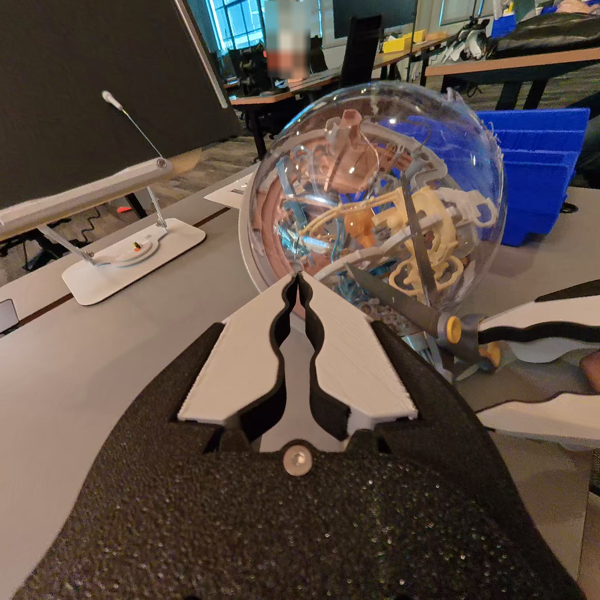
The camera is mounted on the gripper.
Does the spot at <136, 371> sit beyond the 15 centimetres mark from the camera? yes
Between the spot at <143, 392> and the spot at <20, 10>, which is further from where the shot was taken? the spot at <20, 10>
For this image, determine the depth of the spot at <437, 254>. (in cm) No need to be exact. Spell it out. fourteen centimetres
